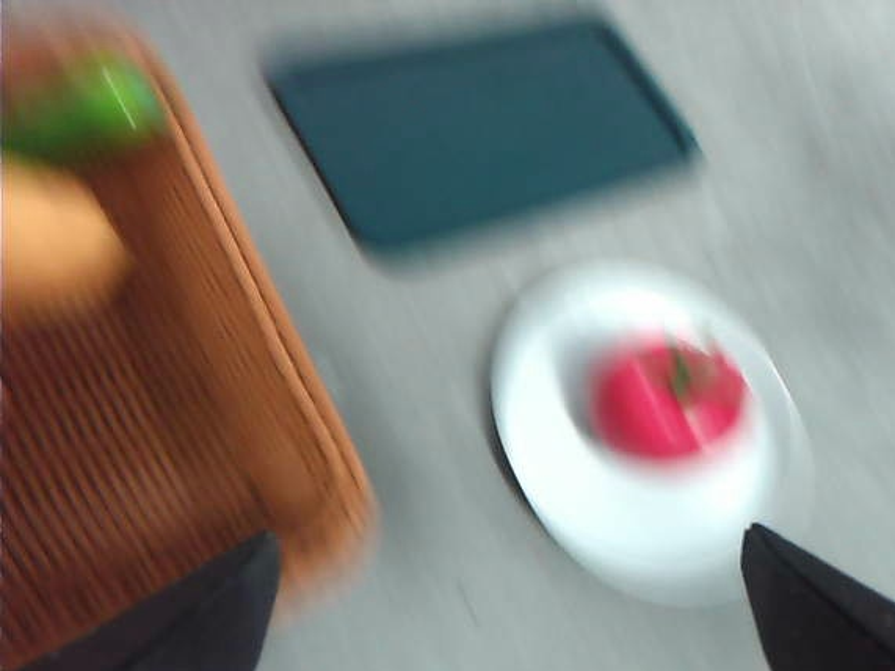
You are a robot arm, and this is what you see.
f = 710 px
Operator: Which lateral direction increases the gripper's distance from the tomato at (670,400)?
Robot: Left
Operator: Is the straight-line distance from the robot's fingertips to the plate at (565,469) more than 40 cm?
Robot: No
